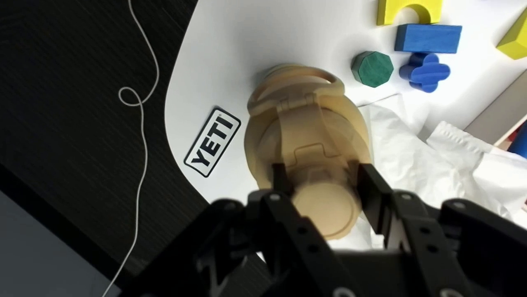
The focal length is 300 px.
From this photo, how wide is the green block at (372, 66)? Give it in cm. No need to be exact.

5cm

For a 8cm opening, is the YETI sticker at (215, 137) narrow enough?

Yes

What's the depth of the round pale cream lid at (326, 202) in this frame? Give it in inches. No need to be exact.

6in

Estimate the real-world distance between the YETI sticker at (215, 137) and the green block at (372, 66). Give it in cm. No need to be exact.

23cm

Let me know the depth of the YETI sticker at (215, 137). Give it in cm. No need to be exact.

43cm

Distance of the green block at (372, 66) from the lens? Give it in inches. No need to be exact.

14in

